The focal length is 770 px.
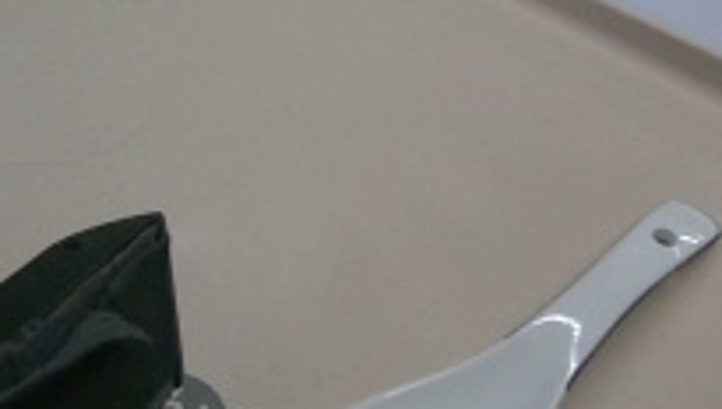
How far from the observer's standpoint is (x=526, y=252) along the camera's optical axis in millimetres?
206

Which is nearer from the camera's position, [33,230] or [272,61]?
[33,230]

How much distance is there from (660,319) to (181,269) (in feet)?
0.424

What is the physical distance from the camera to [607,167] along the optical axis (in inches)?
8.62

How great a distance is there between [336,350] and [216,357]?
30 millimetres

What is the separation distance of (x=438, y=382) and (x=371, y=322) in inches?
1.07

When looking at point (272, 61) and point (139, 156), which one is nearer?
point (139, 156)

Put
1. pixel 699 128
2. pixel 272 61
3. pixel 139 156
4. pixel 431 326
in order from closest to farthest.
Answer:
pixel 431 326
pixel 699 128
pixel 139 156
pixel 272 61

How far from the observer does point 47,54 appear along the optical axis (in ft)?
0.956

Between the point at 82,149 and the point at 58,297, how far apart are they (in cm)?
19.3

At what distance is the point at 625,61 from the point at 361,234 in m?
0.107

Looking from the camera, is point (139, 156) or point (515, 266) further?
point (139, 156)

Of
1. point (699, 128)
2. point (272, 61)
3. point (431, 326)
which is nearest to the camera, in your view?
point (431, 326)

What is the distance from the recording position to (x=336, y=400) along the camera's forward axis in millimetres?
187

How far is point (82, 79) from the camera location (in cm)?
27.9

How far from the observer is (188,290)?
0.705 ft

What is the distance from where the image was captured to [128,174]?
0.247m

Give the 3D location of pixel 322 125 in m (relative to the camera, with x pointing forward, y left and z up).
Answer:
(0.248, 0.011, 0.025)

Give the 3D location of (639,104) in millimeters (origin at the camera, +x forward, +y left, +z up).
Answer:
(233, -88, 32)

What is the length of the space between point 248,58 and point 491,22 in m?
0.086

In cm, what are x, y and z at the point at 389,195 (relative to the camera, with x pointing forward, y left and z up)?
(22.6, -0.9, 0.3)

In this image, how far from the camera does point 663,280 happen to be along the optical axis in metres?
0.193

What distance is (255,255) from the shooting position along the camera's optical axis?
0.219 meters
